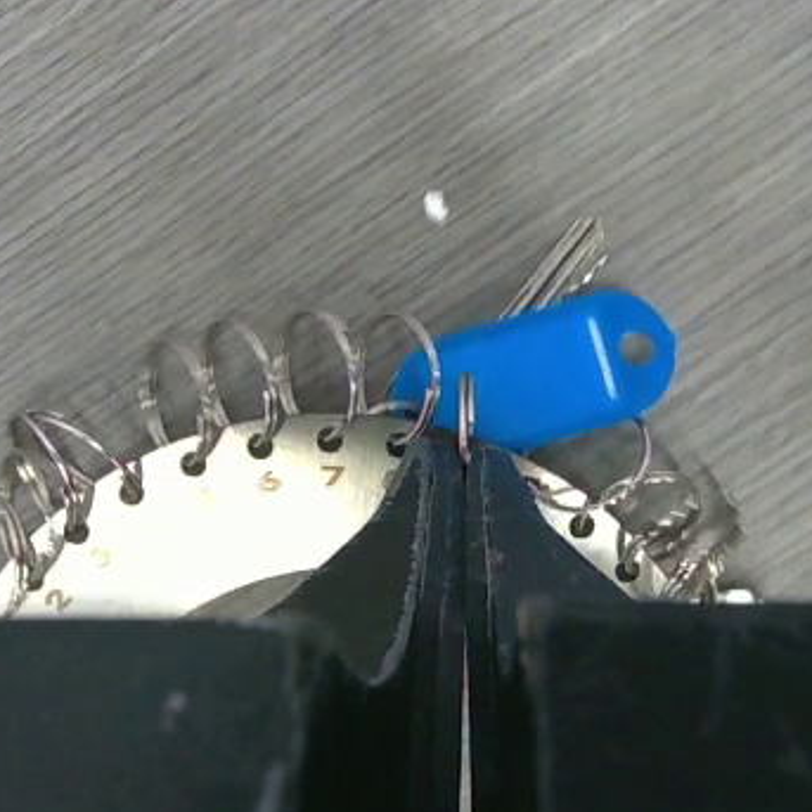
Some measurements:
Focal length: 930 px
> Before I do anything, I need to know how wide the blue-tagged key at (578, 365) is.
0.021 meters
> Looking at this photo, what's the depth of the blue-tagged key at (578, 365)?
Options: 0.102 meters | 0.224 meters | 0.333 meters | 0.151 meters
0.151 meters
